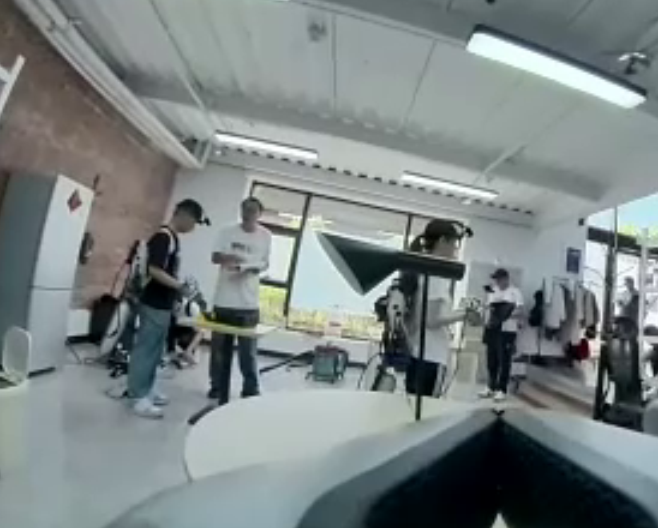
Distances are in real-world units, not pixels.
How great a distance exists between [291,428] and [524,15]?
6.954 ft

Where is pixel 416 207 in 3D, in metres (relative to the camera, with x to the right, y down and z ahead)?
(1.155, -0.764, 4.825)

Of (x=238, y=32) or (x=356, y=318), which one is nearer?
(x=238, y=32)

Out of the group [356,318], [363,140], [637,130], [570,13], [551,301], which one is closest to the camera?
[570,13]

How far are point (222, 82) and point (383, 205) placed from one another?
8.439ft

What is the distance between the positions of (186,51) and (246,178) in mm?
2302

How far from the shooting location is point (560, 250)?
435.6 centimetres

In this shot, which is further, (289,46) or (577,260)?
(577,260)

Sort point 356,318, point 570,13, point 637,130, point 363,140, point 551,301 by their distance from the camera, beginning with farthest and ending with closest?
point 356,318 > point 551,301 > point 363,140 > point 637,130 > point 570,13

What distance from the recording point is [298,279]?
5.181 meters

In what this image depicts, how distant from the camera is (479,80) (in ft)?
7.145

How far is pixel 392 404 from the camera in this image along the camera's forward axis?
45.83 inches

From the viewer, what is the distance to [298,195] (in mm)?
5183

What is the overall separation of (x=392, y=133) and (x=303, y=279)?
2.481 m

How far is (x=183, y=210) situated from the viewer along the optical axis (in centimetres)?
252.3

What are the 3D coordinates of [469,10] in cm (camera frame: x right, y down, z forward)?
(66.2, -139.7, 160.0)

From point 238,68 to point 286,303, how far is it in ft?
10.060

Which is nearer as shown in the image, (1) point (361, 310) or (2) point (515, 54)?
(2) point (515, 54)

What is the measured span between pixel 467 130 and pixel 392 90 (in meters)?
0.823

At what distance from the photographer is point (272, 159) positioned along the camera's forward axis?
16.729 feet

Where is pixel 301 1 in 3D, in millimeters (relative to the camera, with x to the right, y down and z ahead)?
(-242, -1341, 1700)

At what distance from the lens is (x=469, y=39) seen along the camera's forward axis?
146.4 centimetres

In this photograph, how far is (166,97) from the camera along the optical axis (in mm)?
3551
